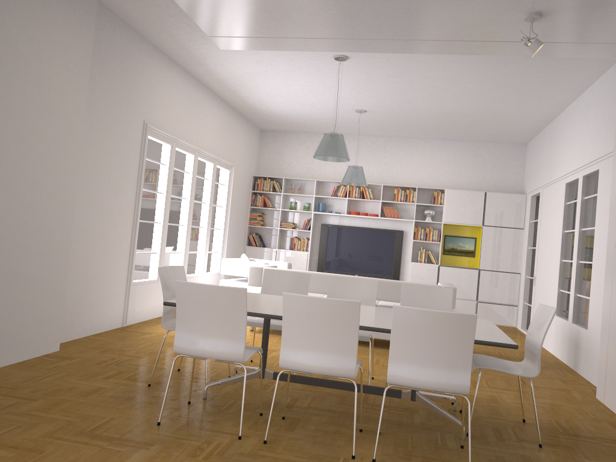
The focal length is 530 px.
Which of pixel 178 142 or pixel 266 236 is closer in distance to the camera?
pixel 178 142

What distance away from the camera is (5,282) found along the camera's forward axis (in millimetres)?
4287

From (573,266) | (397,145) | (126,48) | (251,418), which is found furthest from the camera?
(397,145)

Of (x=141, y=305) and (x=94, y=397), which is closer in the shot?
(x=94, y=397)

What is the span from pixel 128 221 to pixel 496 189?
7.12m

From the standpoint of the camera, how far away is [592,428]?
4.15 m

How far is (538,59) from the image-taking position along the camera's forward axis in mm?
5950

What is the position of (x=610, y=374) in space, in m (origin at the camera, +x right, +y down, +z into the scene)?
(2.74, 1.40, 4.82)

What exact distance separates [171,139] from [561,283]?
18.8ft

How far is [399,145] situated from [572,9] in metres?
6.48

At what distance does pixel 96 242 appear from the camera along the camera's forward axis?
5784 mm

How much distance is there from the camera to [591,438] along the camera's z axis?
391 cm

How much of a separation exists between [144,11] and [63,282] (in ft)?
9.58

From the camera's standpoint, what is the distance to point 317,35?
5388 mm

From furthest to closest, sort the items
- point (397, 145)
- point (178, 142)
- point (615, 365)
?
point (397, 145) > point (178, 142) > point (615, 365)

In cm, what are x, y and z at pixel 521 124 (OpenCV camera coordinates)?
(357, -159, 890)

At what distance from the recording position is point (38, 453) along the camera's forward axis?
9.26 feet

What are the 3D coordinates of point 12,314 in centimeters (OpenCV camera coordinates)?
(-243, 78, 439)

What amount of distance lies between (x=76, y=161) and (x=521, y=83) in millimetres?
5376

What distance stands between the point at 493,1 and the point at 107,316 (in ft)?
16.7

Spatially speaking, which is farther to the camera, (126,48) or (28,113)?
(126,48)

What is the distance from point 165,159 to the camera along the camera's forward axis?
287 inches

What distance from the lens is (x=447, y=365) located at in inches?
121
